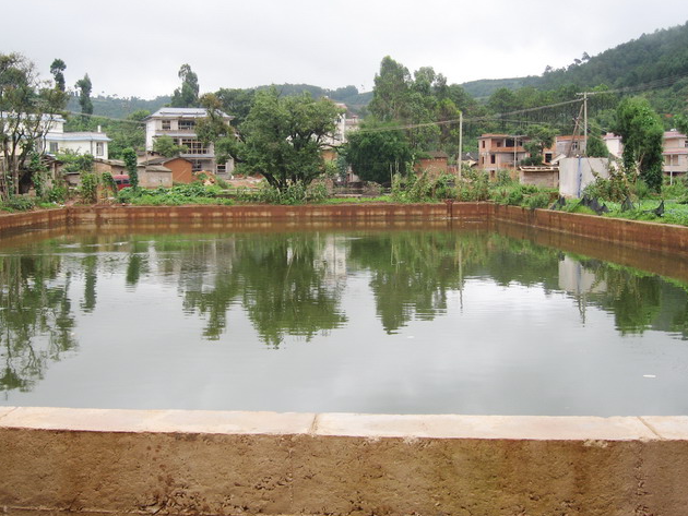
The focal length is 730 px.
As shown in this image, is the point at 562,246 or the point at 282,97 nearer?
the point at 562,246

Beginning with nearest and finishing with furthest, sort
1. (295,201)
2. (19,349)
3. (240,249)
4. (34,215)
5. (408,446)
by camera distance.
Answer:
1. (408,446)
2. (19,349)
3. (240,249)
4. (34,215)
5. (295,201)

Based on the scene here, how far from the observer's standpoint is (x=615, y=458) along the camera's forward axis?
2329 millimetres

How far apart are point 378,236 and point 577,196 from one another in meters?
7.66

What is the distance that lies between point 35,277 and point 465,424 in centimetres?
1183

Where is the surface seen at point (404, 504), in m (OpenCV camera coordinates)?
(0.20, 0.80, 2.39)

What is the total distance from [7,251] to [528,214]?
16802mm

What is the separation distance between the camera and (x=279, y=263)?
15.1m

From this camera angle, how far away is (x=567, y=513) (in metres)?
2.40

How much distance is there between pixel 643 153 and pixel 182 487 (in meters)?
29.5

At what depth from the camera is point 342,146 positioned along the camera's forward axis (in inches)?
1525

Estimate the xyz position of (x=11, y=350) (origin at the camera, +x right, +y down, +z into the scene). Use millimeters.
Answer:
(-3352, 935, 7404)

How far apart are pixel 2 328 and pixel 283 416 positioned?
6.98m

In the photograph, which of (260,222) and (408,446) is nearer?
(408,446)

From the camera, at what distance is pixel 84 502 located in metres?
2.46

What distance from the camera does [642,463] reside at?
2334 millimetres

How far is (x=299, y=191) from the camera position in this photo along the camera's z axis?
106 feet

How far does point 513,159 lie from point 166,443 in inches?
2049

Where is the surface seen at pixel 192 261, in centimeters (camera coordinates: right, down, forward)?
(-319, 7, 1549)

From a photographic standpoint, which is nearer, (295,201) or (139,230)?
(139,230)

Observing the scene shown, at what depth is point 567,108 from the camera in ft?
195

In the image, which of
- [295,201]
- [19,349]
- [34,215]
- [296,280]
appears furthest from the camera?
[295,201]

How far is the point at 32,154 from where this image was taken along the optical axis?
30.7 meters
